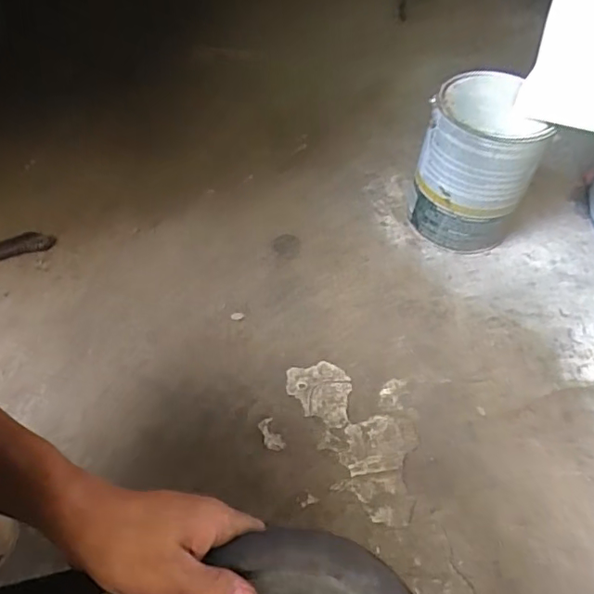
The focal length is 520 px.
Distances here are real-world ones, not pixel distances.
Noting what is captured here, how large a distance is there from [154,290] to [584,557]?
614 mm

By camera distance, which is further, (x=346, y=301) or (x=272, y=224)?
(x=272, y=224)

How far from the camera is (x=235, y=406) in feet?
2.057

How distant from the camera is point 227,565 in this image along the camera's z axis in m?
0.295

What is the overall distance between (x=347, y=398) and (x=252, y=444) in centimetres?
12.8

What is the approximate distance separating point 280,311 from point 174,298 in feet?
0.507

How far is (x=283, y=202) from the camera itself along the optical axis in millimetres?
857

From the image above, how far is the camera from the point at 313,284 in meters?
0.768

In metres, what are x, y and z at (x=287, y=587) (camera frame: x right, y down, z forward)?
(-0.006, 0.165, 0.292)

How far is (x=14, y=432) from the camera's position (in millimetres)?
309

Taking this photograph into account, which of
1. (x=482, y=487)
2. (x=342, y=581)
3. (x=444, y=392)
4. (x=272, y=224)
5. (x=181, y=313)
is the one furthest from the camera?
(x=272, y=224)

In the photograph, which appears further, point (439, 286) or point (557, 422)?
point (439, 286)

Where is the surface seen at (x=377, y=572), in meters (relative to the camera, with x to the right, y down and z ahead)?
(0.045, 0.155, 0.291)

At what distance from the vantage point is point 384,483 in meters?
0.577

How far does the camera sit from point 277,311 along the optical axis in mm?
733

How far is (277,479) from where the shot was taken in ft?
1.893

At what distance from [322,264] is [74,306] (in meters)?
0.361

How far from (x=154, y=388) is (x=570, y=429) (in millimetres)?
514

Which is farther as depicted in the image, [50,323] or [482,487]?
[50,323]

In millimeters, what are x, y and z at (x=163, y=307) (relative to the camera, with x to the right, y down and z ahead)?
(-187, 15, 727)

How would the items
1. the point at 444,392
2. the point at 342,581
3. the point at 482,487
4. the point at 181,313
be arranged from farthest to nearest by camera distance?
the point at 181,313 → the point at 444,392 → the point at 482,487 → the point at 342,581

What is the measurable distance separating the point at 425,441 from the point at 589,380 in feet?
0.810

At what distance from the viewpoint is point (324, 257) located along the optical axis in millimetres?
800
